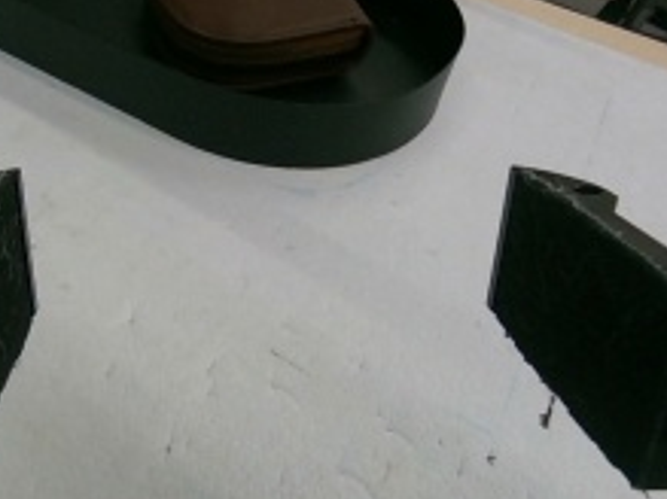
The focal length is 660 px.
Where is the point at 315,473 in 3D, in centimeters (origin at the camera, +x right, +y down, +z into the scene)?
(-0.5, 5.7, 17.1)

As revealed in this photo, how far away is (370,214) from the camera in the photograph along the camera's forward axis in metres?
0.242

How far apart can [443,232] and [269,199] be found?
0.203 feet

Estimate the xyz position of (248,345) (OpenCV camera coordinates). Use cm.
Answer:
(-2.5, 2.8, 19.2)

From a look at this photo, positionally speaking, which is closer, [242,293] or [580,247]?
[580,247]

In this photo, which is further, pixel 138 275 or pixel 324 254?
pixel 324 254

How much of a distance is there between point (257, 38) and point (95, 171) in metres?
0.080

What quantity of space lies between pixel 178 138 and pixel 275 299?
0.082 m

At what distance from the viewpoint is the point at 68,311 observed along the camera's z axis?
7.26 inches

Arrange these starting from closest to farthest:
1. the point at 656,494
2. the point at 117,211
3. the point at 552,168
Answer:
the point at 656,494 → the point at 117,211 → the point at 552,168

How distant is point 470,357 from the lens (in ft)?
0.681

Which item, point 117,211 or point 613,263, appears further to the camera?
point 117,211

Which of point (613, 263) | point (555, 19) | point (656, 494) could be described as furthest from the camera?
point (555, 19)

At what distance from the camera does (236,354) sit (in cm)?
18.9

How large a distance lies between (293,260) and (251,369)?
4.5 centimetres

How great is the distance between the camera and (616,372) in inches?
3.57

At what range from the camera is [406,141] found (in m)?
0.272

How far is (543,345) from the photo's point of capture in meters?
0.105

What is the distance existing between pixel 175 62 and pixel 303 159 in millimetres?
77

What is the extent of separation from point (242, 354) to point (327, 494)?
45mm

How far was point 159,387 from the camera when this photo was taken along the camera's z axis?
0.176 meters

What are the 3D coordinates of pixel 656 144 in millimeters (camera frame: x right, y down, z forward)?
(136, -45, 313)

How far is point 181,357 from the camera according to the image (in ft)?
0.603
